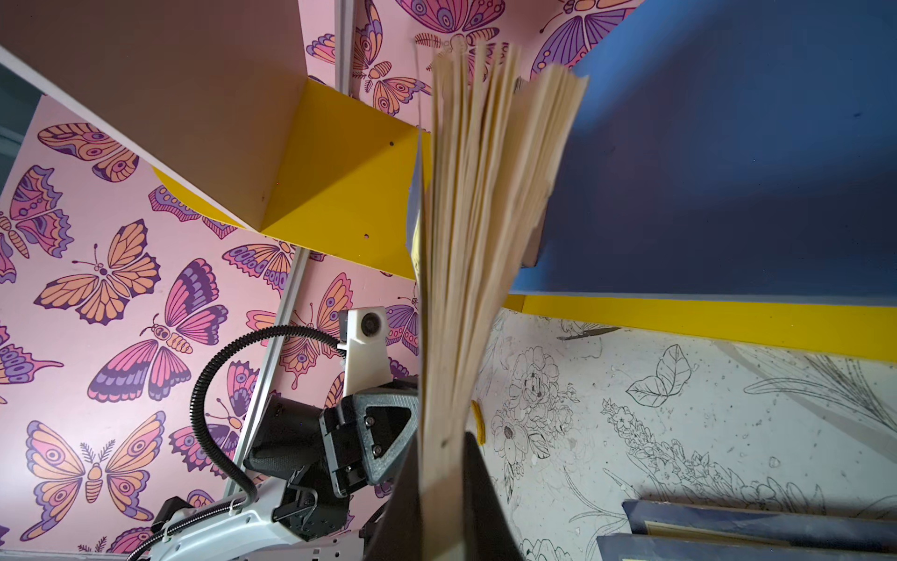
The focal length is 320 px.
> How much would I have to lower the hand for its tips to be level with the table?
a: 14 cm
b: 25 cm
b
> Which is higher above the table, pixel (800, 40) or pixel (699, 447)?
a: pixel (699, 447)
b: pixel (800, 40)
b
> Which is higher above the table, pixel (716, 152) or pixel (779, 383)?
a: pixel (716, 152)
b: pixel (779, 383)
a
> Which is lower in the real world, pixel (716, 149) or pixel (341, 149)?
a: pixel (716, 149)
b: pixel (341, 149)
a
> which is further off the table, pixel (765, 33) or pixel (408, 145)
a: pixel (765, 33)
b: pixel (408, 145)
b
